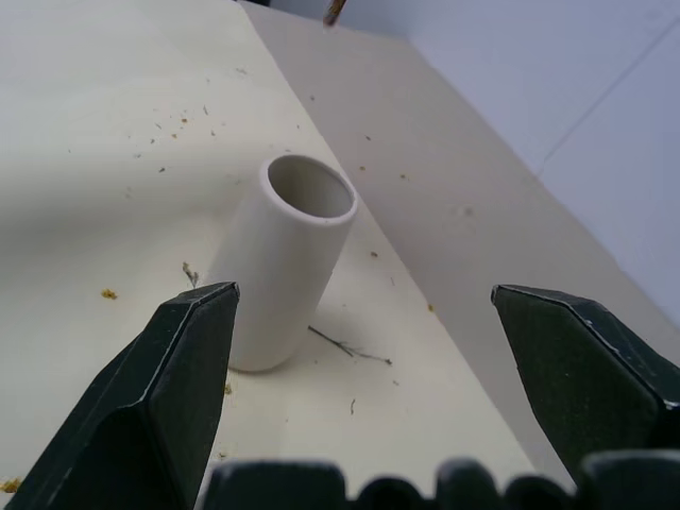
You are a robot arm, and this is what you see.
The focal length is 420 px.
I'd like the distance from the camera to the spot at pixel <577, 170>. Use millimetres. 624 mm
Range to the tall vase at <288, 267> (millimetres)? 230 mm
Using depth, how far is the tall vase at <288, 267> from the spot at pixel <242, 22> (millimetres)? 573 mm
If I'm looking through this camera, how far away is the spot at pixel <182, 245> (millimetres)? 340 mm
